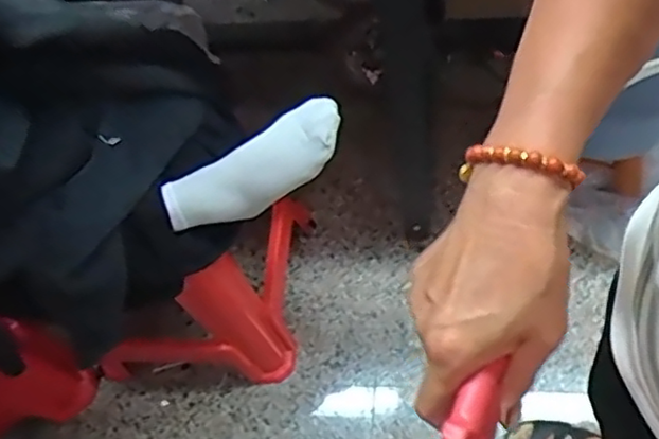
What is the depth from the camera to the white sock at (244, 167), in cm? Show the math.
Edges: (169, 223), (340, 122)
Real size across the line of sight: about 25.0 cm
Apparent size = sqrt((340 - 169)^2 + (223 - 122)^2) = 199 px
Focal length: about 690 px
Distance = focal length * real size / apparent size = 690 * 25.0 / 199 = 86.7 cm
